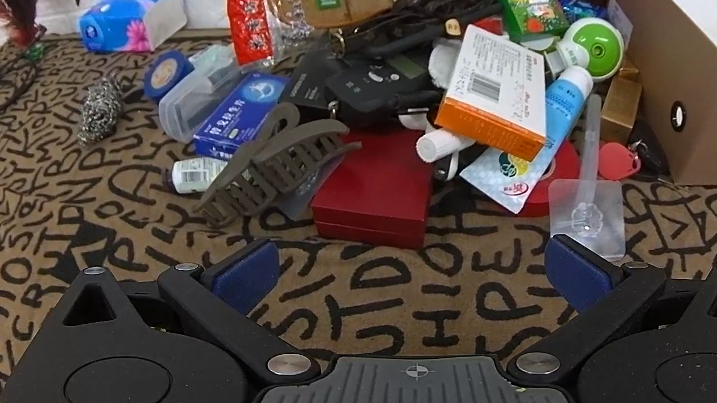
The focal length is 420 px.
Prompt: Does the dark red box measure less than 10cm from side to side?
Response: Yes

